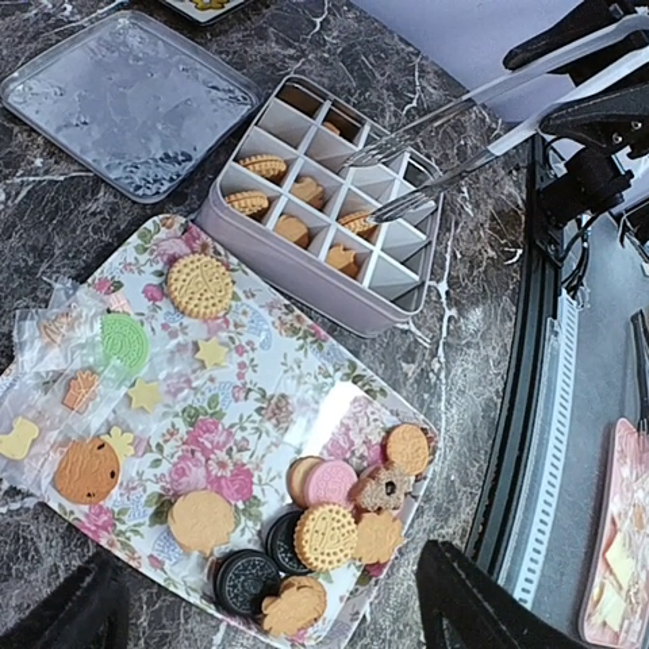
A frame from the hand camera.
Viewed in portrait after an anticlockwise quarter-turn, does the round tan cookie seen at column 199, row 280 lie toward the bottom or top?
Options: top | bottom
bottom
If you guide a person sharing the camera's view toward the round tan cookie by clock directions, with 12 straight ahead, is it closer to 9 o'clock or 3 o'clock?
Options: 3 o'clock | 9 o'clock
9 o'clock
